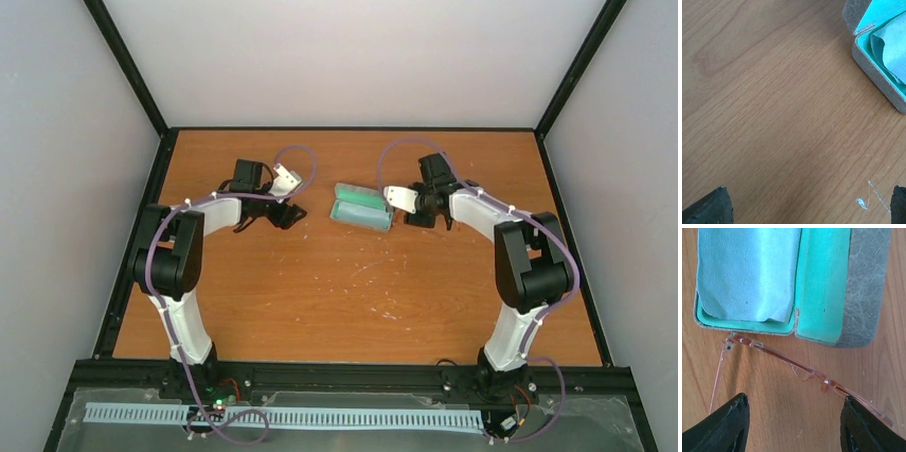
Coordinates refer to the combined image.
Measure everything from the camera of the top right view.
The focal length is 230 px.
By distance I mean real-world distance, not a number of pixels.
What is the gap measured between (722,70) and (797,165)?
0.086 m

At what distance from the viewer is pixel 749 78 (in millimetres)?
167

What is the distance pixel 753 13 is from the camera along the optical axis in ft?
0.618

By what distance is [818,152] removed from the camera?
147 mm

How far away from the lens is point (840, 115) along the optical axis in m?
0.156

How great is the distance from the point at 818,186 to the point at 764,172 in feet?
0.112

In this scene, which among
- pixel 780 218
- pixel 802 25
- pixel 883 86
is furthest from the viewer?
pixel 802 25

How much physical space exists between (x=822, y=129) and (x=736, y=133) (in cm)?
5.6

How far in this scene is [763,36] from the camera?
0.180 m

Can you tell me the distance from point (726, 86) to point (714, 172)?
0.059 meters

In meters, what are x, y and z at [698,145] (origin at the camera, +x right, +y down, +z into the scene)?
(-0.060, 0.021, 0.150)

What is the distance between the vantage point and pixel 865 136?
0.494ft

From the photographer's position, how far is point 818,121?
0.155 meters

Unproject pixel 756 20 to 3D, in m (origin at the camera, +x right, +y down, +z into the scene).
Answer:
(-0.029, -0.072, 0.186)

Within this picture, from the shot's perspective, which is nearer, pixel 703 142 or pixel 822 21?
pixel 703 142

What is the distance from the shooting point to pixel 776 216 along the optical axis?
134 mm

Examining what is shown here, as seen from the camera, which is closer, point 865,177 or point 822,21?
point 865,177

